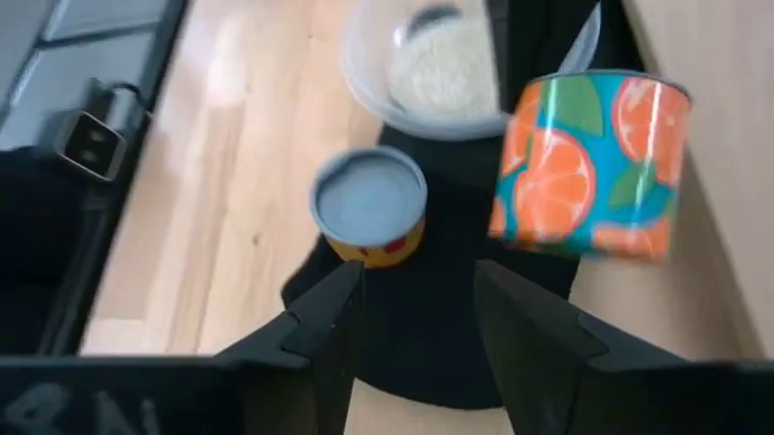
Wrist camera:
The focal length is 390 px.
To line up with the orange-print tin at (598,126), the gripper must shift right.
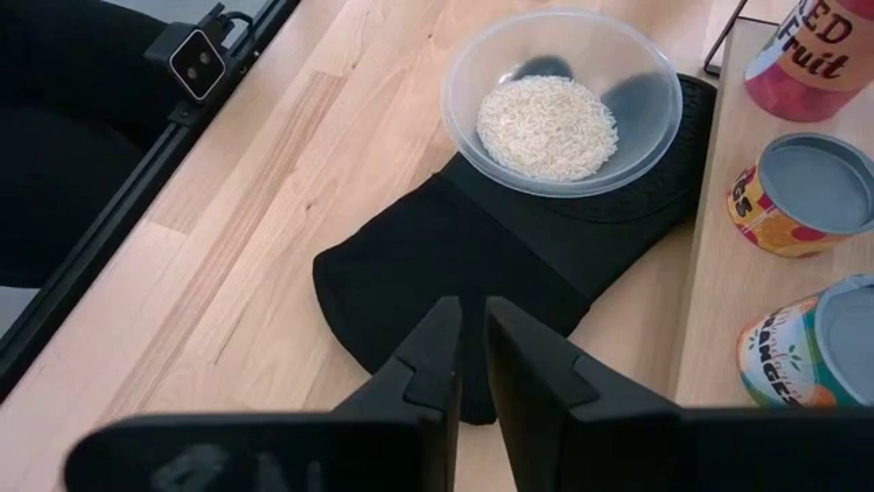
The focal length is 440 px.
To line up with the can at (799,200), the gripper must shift right.
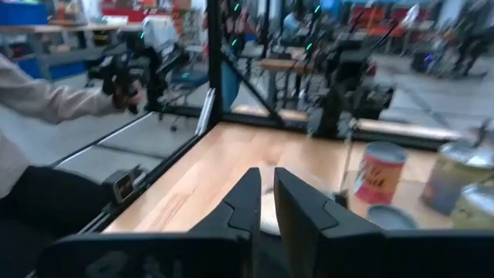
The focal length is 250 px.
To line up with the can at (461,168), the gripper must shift right.
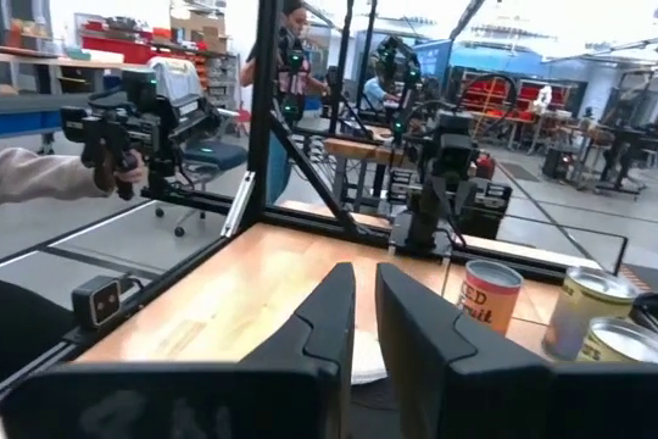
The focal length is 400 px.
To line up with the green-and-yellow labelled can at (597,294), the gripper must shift right.
